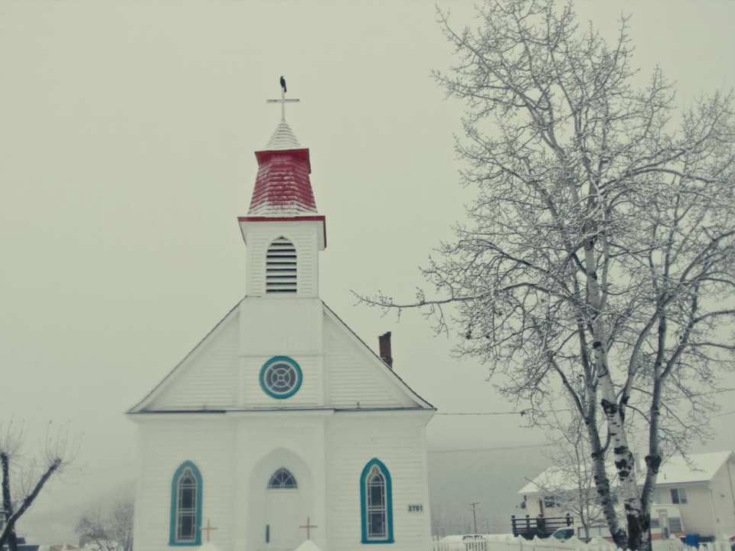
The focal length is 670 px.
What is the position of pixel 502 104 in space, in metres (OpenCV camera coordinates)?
(2.47, -3.14, 12.46)

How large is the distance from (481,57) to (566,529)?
32.0 m

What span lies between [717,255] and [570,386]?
11.0 feet

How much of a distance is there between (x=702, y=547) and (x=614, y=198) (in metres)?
9.23

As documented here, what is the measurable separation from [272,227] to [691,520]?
3815 centimetres

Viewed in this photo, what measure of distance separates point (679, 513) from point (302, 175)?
123ft

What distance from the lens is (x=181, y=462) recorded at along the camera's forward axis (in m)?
18.7

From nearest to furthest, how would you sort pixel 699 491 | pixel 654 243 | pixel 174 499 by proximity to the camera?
pixel 654 243 < pixel 174 499 < pixel 699 491

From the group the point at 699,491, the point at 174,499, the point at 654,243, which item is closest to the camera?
the point at 654,243

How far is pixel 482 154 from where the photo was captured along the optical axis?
1214 cm

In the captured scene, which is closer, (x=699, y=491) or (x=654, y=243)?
(x=654, y=243)

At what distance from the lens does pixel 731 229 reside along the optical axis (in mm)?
10298

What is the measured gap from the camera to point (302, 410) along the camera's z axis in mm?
18762

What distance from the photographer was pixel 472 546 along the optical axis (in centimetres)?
3030

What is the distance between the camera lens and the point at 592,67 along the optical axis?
11591mm

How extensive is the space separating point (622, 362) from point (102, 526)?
63293 millimetres

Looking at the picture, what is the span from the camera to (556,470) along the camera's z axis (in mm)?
40162

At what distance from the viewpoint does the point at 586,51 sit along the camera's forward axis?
1164 cm

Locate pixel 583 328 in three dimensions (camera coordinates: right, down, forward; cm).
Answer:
(364, 90, 1153)

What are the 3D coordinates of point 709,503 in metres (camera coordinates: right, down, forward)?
(22.06, 14.78, 44.59)

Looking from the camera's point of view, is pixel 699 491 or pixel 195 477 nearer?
pixel 195 477

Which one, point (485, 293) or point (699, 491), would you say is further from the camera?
point (699, 491)

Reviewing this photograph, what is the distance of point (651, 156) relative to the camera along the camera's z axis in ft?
35.7
